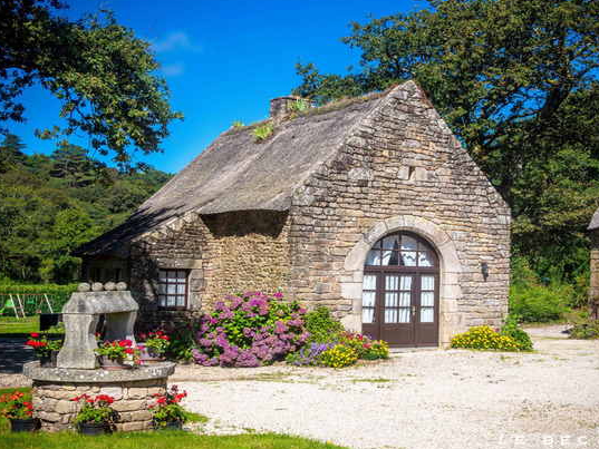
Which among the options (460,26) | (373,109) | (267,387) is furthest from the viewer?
(460,26)

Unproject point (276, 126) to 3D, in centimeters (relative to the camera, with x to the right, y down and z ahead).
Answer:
(-64, -270, 1937)

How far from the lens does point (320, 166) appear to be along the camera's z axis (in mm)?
13761

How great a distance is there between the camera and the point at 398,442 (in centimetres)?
716

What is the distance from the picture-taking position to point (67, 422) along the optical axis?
23.9ft

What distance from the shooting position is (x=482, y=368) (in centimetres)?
1258

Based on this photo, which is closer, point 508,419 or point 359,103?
point 508,419

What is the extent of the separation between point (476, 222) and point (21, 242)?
94.4 ft

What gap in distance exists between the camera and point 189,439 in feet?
23.1

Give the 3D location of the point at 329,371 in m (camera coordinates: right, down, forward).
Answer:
(0.52, 2.53, 12.12)

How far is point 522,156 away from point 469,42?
207 inches

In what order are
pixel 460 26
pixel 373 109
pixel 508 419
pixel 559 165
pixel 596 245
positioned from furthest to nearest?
pixel 559 165
pixel 460 26
pixel 596 245
pixel 373 109
pixel 508 419

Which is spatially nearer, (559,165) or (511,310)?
(511,310)

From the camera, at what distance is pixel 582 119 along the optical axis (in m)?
25.5

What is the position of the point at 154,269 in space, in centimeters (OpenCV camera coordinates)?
(-311, 96, 1510)

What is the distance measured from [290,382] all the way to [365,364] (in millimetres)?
2347

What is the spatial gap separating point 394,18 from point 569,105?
7.30m

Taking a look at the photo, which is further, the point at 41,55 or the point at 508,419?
the point at 41,55

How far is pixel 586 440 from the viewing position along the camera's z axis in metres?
7.25

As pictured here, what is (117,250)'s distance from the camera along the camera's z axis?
1475cm

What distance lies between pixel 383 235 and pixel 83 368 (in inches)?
331

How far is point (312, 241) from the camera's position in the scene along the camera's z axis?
13703 mm

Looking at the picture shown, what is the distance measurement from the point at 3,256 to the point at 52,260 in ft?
9.24
